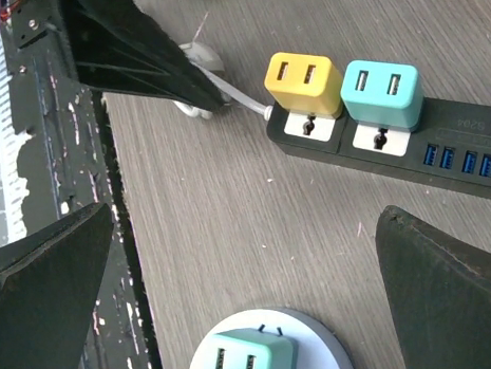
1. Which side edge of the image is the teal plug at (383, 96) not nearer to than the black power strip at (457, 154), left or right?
right
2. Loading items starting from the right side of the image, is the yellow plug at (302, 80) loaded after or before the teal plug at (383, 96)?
after
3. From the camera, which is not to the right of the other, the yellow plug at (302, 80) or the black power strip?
the yellow plug
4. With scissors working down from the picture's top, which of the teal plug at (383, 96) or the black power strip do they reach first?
the teal plug
